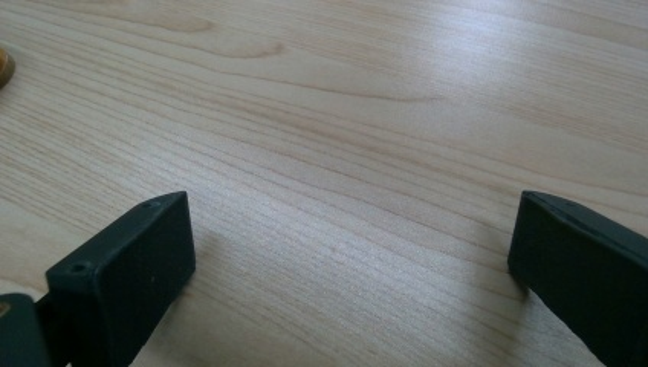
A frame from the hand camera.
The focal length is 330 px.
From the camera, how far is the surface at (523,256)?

79 mm

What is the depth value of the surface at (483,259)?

96 mm

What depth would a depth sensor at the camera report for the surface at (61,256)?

97 mm

